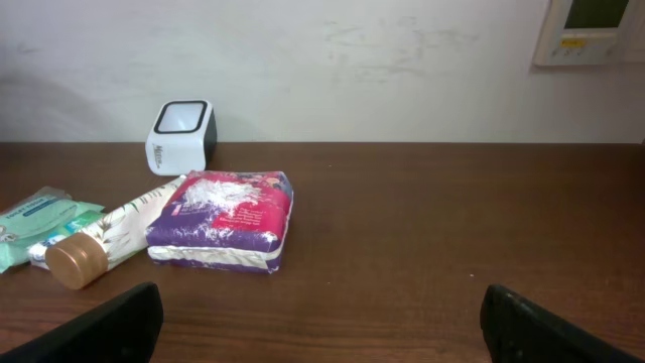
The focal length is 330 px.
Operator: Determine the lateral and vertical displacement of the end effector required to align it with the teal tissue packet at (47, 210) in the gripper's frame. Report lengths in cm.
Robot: 30.1 cm left, 10.7 cm down
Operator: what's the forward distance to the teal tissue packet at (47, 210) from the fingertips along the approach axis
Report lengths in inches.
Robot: 9.3 in
